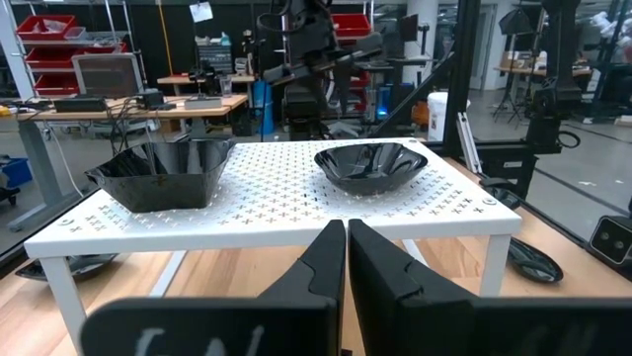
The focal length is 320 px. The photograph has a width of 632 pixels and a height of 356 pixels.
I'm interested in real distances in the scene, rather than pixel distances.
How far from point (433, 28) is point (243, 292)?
14.331 ft

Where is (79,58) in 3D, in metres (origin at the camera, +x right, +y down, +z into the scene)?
(-2.004, -1.024, 2.651)

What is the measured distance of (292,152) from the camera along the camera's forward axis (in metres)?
0.357

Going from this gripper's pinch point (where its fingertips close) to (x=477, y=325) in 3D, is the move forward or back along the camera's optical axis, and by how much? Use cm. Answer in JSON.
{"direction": "back", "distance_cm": 7.4}

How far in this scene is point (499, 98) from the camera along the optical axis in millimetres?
4619

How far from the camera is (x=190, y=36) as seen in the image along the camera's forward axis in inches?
184.51

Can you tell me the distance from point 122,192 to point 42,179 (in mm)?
3190

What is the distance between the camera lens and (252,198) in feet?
0.817

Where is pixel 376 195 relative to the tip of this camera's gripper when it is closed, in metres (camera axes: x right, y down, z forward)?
(0.035, -0.008, 0.139)

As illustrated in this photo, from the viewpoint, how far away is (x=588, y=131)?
4251 mm

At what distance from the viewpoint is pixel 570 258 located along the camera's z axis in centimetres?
38.9

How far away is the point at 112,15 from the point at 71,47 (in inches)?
33.79

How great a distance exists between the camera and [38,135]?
8.134 feet

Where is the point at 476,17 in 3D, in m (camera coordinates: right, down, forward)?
(0.324, -0.335, 0.649)

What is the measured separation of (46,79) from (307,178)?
446.2cm

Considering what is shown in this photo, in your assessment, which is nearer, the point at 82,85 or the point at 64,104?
the point at 64,104

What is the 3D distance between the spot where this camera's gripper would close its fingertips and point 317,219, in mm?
106

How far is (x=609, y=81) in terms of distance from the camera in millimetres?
3792

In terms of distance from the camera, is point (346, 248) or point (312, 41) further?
point (312, 41)

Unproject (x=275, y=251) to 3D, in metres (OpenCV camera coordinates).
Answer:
(-0.057, 0.092, 0.420)

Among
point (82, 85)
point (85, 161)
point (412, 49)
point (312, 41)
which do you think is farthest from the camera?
point (412, 49)

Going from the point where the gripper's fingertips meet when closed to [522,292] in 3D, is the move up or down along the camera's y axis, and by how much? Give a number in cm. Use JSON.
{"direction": "down", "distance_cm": 10.0}

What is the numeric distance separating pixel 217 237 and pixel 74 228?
0.094 metres

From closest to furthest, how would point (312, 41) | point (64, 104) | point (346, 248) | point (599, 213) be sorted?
point (346, 248), point (312, 41), point (64, 104), point (599, 213)

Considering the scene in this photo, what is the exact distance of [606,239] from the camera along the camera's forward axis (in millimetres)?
373

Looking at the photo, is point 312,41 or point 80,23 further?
point 80,23

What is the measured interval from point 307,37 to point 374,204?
0.293 metres
